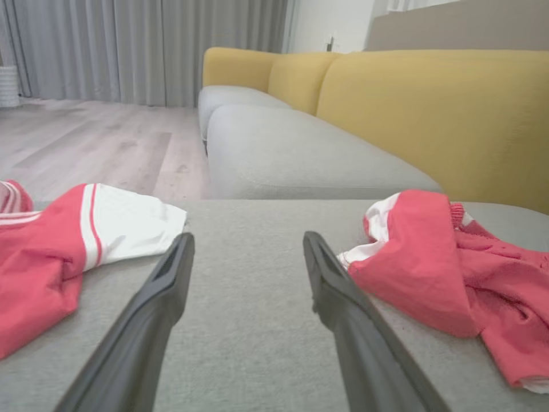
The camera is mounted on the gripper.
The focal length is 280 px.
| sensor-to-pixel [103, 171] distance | 54 inches |
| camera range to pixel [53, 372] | 6 inches |
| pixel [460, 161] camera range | 31 inches |
